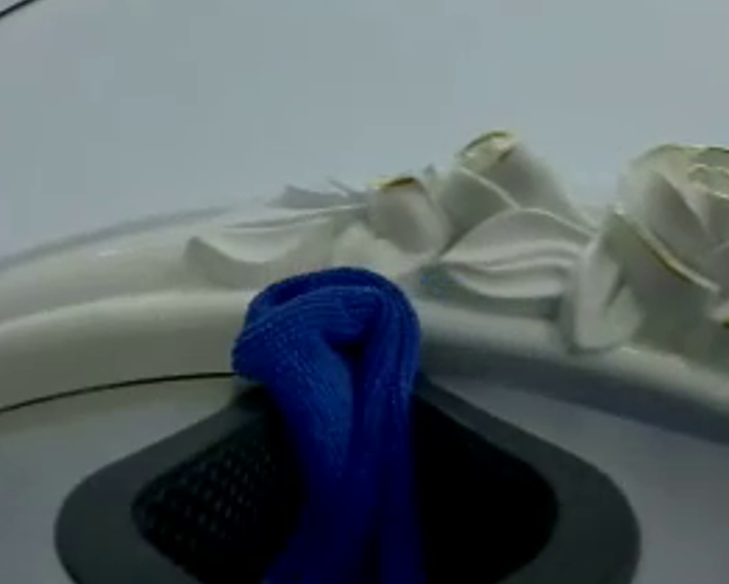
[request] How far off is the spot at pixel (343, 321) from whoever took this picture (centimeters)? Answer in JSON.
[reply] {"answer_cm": 10.4}
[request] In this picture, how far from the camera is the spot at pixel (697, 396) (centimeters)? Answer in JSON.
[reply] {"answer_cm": 8.9}
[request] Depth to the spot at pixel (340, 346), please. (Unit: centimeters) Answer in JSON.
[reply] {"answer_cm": 10.5}
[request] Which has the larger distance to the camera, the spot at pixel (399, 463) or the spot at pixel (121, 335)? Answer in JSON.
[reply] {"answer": "spot at pixel (121, 335)"}
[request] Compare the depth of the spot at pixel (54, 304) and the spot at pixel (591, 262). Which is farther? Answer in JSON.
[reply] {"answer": "spot at pixel (54, 304)"}
